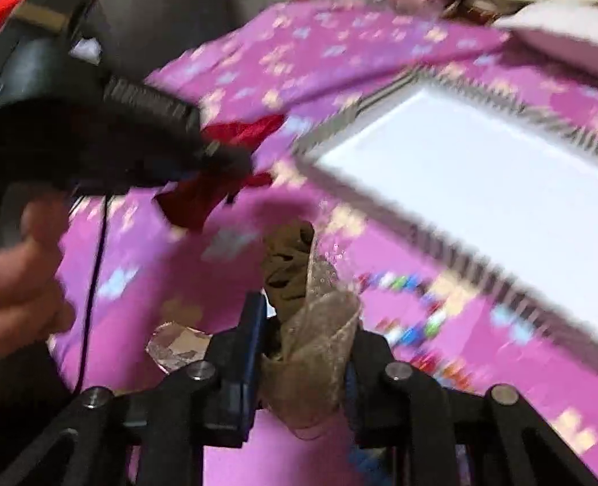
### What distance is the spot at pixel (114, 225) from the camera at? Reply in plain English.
Its depth is about 0.358 meters.

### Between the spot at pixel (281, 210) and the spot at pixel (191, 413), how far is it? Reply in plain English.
Close to 0.270 meters.

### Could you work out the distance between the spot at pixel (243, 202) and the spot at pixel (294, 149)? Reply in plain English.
~0.072 meters

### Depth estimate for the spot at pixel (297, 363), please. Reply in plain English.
0.089 meters.

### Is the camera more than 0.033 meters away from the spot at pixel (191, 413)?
yes

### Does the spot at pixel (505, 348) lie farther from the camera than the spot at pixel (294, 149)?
no

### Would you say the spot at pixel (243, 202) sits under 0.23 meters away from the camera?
no

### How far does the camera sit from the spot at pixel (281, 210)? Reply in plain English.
Close to 0.327 meters.

